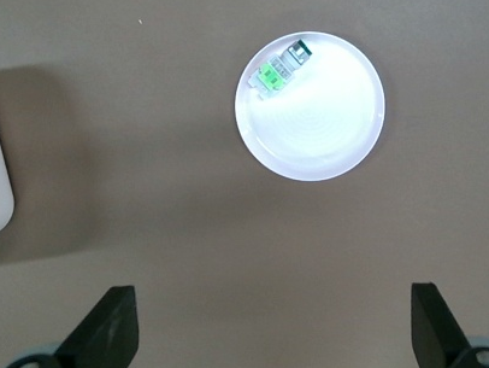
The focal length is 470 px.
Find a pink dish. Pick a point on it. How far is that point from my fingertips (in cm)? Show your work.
Where the fingertips would meet: at (274, 293), depth: about 16.4 cm
Pink dish: at (327, 140), depth: about 59.0 cm
Ahead = object depth - fingertip depth = 59.0 - 16.4 = 42.6 cm
Right of the fingertips: about 3.8 cm
Down from the fingertips: about -3.9 cm
Straight-line distance = sqrt(ahead^2 + right^2 + down^2) = sqrt(42.6^2 + 3.8^2 + (-3.9)^2) = 42.9 cm
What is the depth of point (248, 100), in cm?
58.5
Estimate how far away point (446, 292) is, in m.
0.614
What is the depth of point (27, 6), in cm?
59.0
